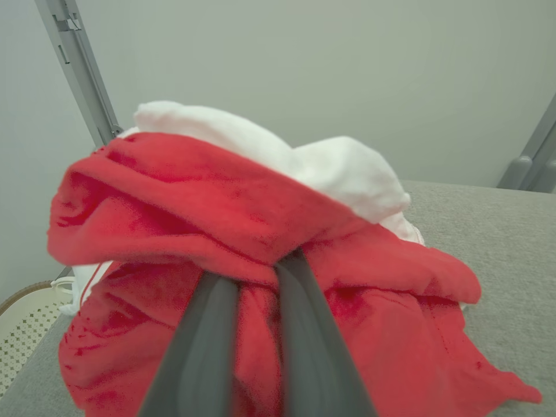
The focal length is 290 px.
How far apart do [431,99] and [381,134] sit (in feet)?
0.360

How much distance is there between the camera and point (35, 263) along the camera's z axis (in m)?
0.508

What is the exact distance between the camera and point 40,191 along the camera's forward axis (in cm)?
50.1

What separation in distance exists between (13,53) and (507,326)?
714mm

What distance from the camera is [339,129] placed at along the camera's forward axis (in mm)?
634

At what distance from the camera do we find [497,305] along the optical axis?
0.691 feet

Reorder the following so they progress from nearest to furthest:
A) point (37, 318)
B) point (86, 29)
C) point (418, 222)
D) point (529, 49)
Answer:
point (418, 222)
point (37, 318)
point (529, 49)
point (86, 29)

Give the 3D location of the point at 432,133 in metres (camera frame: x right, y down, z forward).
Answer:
(0.321, -0.157, 0.610)

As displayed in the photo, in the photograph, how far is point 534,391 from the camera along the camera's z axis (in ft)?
0.517

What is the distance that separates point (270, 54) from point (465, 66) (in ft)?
1.170

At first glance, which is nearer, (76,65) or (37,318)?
(37,318)

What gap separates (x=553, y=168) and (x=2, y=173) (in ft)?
3.438

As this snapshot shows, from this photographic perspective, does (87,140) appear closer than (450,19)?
No

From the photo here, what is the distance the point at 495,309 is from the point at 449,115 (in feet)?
1.609

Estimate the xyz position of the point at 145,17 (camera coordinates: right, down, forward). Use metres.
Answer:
(-0.272, -0.397, 0.540)

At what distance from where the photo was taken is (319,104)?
1.985 feet

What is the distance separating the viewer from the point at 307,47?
0.539 m

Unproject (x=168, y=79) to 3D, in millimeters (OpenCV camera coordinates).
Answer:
(-251, -300, 618)

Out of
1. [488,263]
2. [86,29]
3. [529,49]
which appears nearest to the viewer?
[488,263]

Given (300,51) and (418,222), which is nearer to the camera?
(418,222)

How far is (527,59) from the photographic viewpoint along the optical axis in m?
0.498

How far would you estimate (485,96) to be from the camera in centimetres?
54.8

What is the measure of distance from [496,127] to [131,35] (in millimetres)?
780
